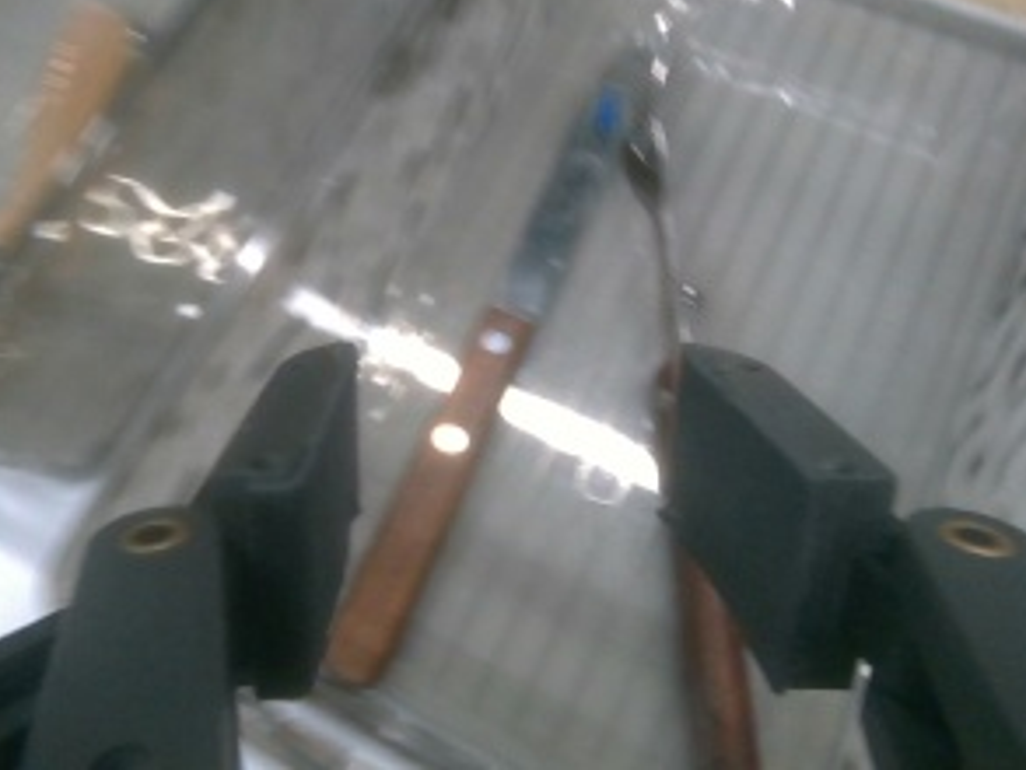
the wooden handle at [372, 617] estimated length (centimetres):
10
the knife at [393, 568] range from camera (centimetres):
18
